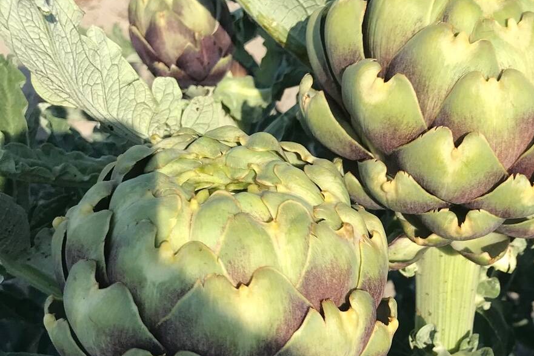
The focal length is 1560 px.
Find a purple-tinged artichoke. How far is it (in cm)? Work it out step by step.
Location: (220, 291)
Endpoints: (56, 267), (394, 316)
Size in the image = sqrt((394 - 56)^2 + (316 - 267)^2) = 342 px
True size: about 10.5 cm
Depth = focal length * true size / size in the image = 1560 * 10.5 / 342 = 47.9 cm
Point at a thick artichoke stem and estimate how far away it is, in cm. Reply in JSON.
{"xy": [450, 326], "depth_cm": 62.0}
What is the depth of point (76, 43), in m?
0.60
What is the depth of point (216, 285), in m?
0.47
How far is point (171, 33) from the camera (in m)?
0.75
